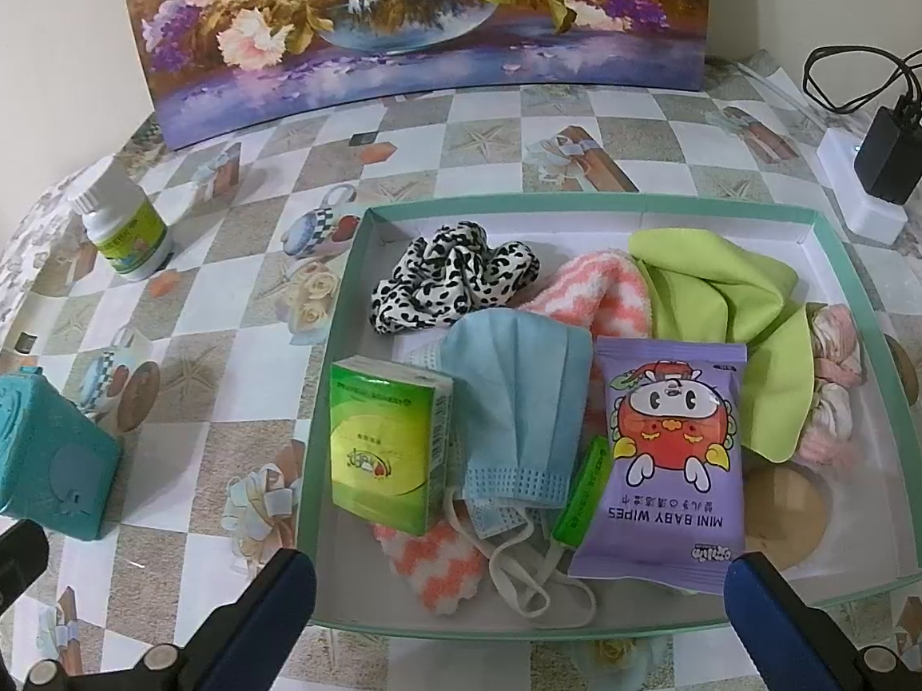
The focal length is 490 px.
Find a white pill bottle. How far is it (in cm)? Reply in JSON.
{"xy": [125, 231], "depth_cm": 26.9}
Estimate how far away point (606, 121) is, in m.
0.349
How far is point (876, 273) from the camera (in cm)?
27.7
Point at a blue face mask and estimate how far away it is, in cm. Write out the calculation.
Location: (514, 407)
Endpoints: (500, 505), (519, 311)
Apparent size = √((519 − 500)² + (505 − 311)²) = 195 px
Real size ≈ 7.9 cm
Distance from the camera = focal length × real size ÷ apparent size = 490 × 7.9 ÷ 195 = 19.9 cm
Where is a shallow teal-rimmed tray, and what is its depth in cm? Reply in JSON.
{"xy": [888, 379], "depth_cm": 21.2}
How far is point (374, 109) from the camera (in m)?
0.387
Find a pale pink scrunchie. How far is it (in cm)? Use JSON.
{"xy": [834, 365], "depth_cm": 21.2}
